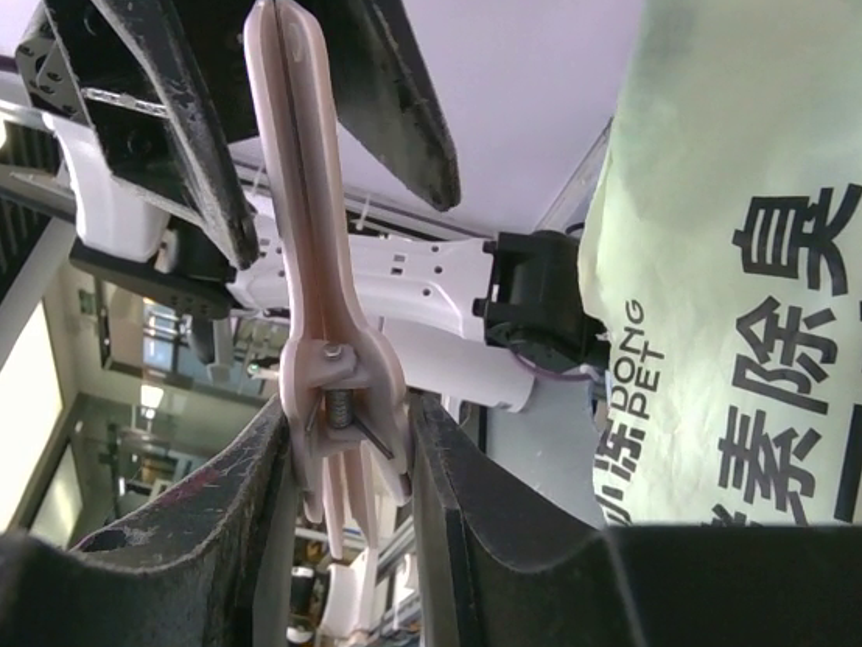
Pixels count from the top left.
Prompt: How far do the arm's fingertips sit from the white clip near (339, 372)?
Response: 1.0 in

